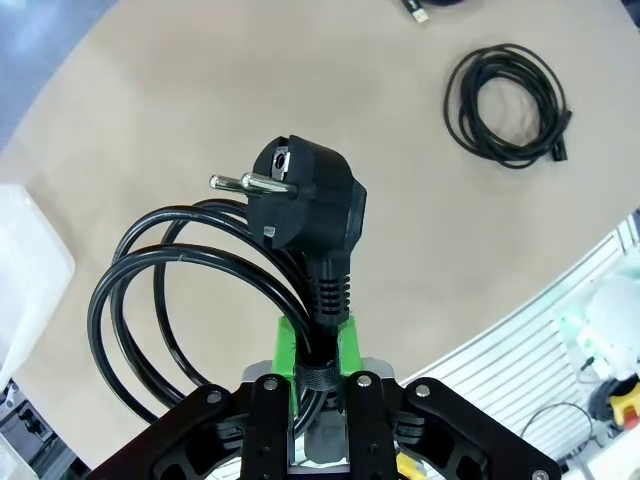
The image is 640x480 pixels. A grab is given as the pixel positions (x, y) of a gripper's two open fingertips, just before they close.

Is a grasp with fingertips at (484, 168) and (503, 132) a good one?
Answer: Yes

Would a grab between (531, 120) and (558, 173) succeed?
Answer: Yes

